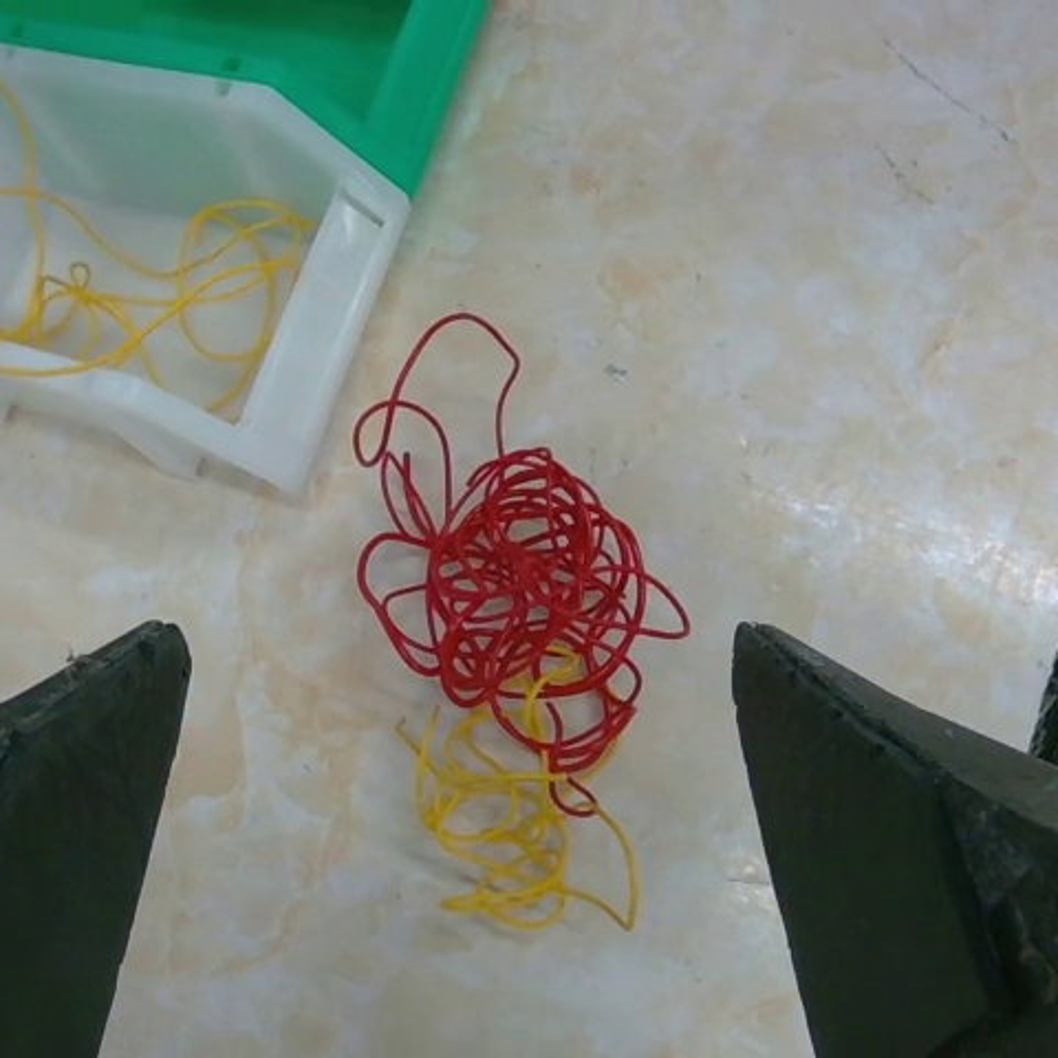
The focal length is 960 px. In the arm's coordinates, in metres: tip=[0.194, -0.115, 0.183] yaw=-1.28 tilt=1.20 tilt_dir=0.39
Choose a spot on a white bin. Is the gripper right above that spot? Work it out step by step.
White bin: pixel (164, 142)
Spot straight below the gripper: (580, 751)
Error right in the picture ≈ -0.139 m
Error up in the picture ≈ 0.217 m
Picture right, in the arm's axes = (cos(yaw), sin(yaw)) = (cos(-1.28), sin(-1.28)) = (0.287, -0.958)
Picture up, in the arm's axes = (-sin(yaw), cos(yaw)) = (0.958, 0.287)
Move = error right × picture right + error up × picture up = -0.139 × (0.287, -0.958) + 0.217 × (0.958, 0.287) = (0.168, 0.195) m
New position = tip + move = (0.194, -0.115) + (0.168, 0.195) = (0.362, 0.080) m
Distance to move = √(0.168² + 0.195²) = 0.257 m
Lined up (within 0.02 m)? 0.257 ≥ 0.02, so no
